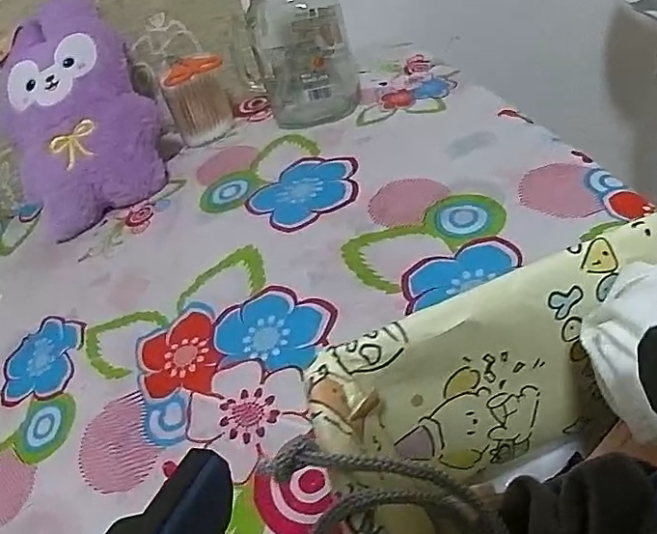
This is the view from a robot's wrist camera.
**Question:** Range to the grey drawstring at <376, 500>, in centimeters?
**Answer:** 11.8 cm

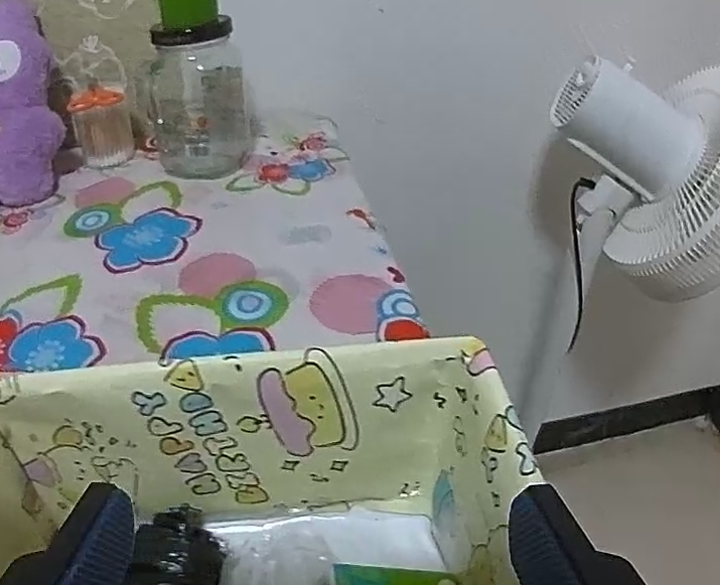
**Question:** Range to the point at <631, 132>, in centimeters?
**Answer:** 57.4 cm

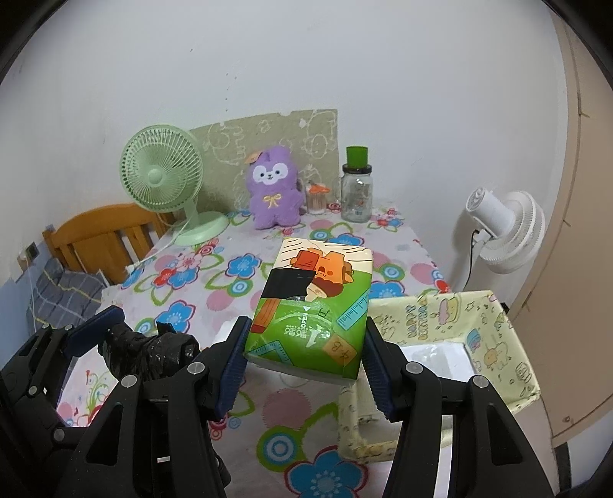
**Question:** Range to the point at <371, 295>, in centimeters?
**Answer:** 37.8 cm

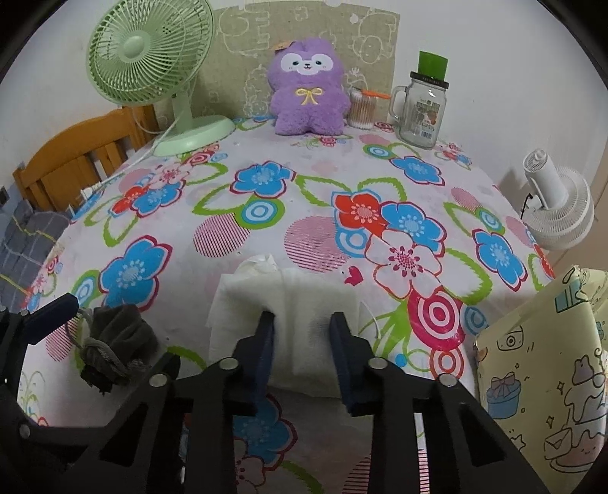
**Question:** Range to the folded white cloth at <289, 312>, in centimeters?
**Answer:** 11.5 cm

